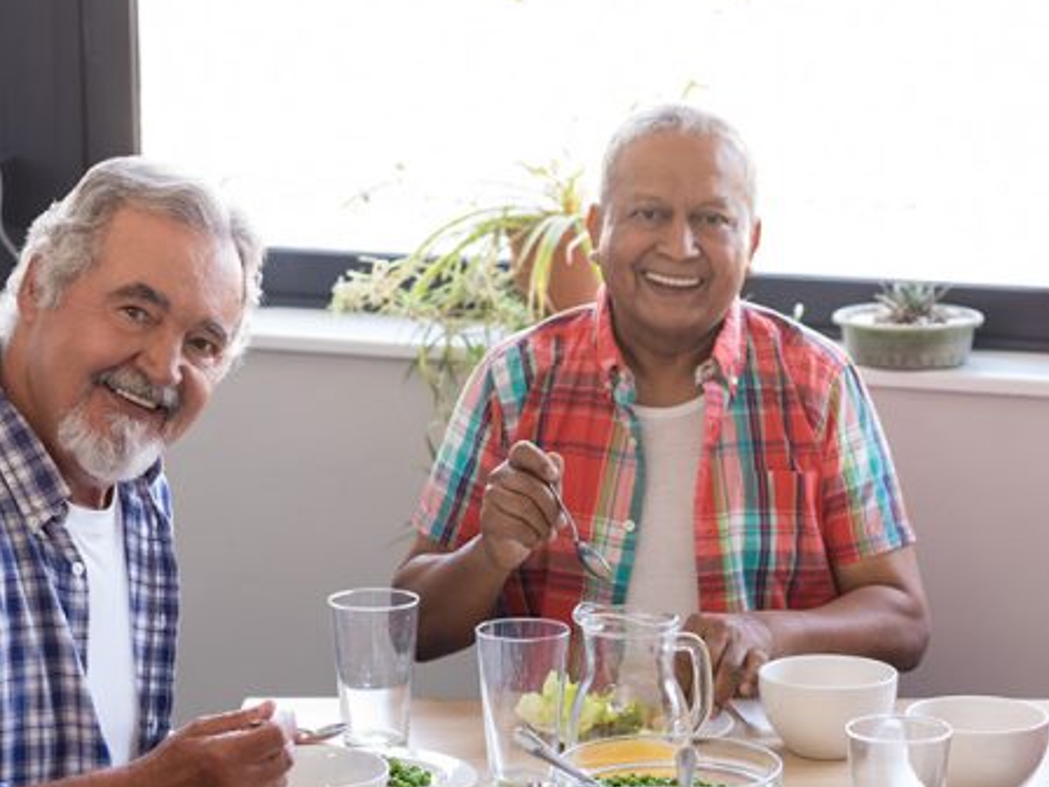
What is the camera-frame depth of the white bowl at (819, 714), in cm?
260.0
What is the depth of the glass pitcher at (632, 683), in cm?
247.3
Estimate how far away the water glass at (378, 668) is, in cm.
246.9
